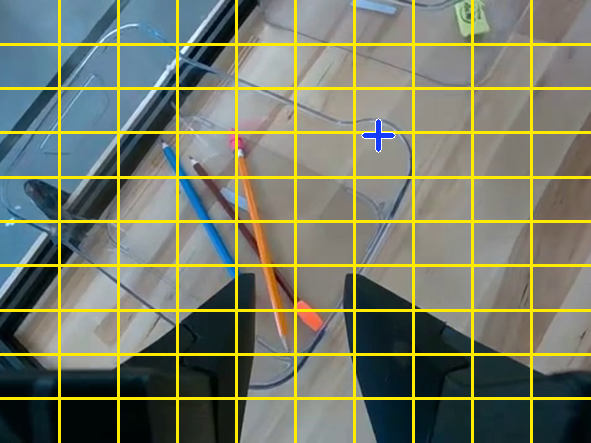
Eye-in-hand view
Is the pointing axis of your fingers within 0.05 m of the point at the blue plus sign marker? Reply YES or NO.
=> NO
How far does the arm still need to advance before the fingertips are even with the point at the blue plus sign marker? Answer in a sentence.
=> The point at the blue plus sign marker lies ahead of the gripper tips, along the gripper axis, by 0.25 m.
